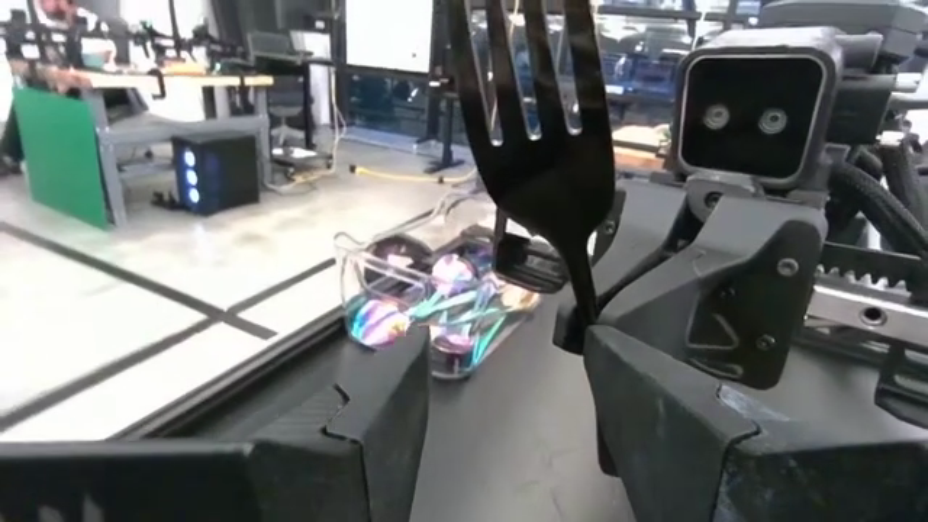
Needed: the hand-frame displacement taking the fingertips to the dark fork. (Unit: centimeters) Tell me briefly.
0.8 centimeters to the right, 3.9 centimeters up and 1.1 centimeters forward, gripper frame.
